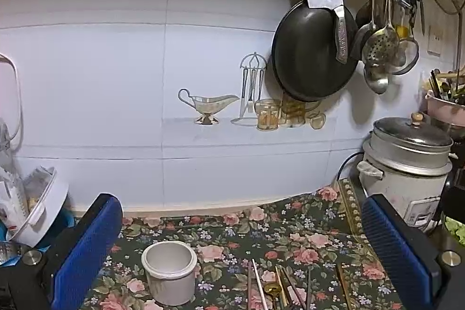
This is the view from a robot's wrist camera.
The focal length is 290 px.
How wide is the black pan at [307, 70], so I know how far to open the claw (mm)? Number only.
147
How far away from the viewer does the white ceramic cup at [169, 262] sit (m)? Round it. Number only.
0.45
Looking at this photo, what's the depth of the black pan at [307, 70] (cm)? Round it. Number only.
60
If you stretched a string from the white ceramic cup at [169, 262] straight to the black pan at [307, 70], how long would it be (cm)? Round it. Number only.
47
